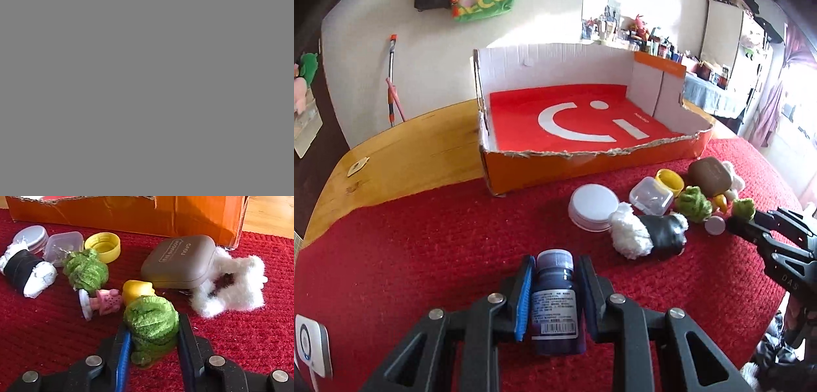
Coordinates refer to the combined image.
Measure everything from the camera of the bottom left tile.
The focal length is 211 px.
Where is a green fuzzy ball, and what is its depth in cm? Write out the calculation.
Position in the image: (151, 320)
Edge pixels: (131, 333), (178, 324)
Size in the image = √((178 − 131)² + (333 − 324)²) = 48 px
Physical size ≈ 2.4 cm
Distance from the camera = focal length × physical size / size in the image = 211 × 2.4 / 48 = 10.5 cm
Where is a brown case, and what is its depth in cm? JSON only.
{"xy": [179, 262], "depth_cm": 13.5}
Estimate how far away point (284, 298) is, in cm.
14.5
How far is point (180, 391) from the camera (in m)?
0.100
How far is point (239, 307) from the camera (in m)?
0.125
